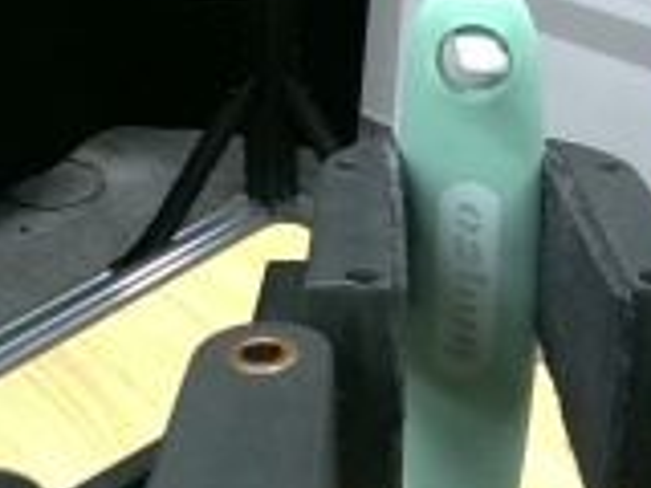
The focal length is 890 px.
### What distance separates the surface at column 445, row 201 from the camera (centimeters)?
10.5 centimeters from the camera.

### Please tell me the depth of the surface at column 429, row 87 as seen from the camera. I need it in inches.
Its depth is about 3.9 inches.

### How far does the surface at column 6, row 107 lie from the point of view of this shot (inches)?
It's 63.0 inches away.

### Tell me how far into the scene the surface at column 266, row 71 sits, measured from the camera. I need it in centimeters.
Around 164.7 centimeters.

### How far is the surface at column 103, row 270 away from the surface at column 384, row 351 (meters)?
Looks like 1.697 meters.

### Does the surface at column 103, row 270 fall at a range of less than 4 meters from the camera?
yes

